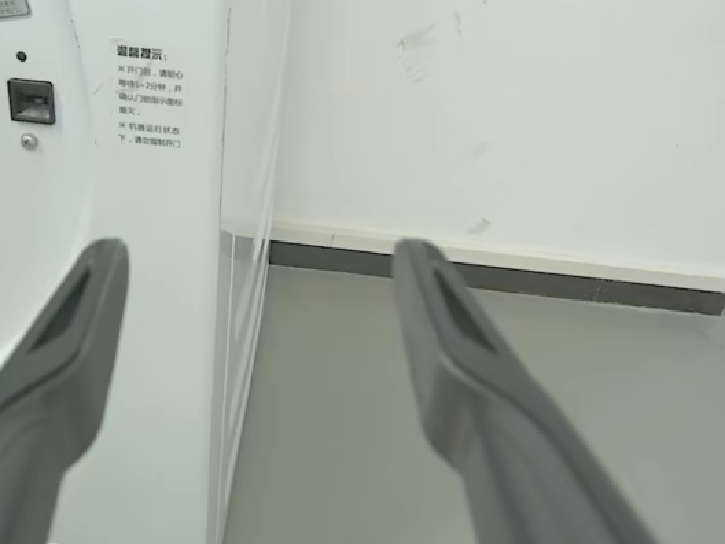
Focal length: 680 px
If you stretched a string from the spot at x=655, y=320 straight to the spot at x=672, y=482, how long would it be (mm)? Answer: 312 mm
Please identify which of the spot at x=269, y=390 and the spot at x=290, y=236 is nearest the camera. Answer: the spot at x=269, y=390
What's the camera's distance to the spot at x=655, y=320 (mm)? Answer: 1068 mm
